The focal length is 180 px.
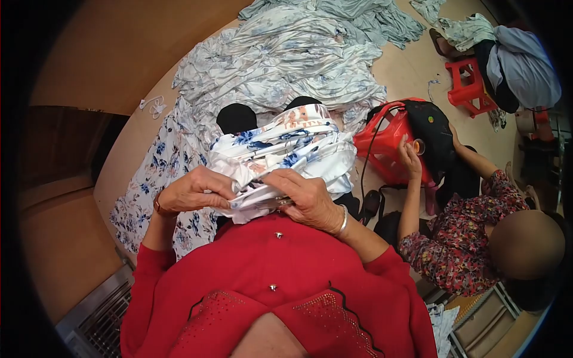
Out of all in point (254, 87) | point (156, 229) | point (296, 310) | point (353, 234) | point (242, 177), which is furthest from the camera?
point (254, 87)

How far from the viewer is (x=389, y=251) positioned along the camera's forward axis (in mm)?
310

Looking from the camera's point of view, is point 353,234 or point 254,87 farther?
point 254,87

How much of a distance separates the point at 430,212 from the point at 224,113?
109.5 centimetres

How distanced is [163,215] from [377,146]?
0.70 m

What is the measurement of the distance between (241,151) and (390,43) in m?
1.03

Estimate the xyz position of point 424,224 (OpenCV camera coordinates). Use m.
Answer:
(0.489, 0.152, 0.563)

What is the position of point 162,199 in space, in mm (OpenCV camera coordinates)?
(-192, 21, 210)

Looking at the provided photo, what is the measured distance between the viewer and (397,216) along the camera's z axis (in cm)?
55.4

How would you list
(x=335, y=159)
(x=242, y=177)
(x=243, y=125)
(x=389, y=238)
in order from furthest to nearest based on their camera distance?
(x=389, y=238)
(x=243, y=125)
(x=335, y=159)
(x=242, y=177)

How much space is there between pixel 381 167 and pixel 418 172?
282mm

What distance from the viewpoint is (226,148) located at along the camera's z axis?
370mm

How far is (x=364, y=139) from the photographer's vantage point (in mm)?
716

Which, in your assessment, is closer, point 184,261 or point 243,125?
point 184,261

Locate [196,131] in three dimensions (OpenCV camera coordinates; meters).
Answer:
(-0.446, -0.239, 0.705)

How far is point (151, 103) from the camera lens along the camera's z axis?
737 mm

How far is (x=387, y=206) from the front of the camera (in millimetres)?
852

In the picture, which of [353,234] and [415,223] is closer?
[353,234]

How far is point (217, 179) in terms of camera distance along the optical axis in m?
0.23

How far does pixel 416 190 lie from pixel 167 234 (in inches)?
24.36

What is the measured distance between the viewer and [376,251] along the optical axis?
30.2 cm

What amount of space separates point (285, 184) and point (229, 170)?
160 mm

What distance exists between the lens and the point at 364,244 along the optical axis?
29.8cm
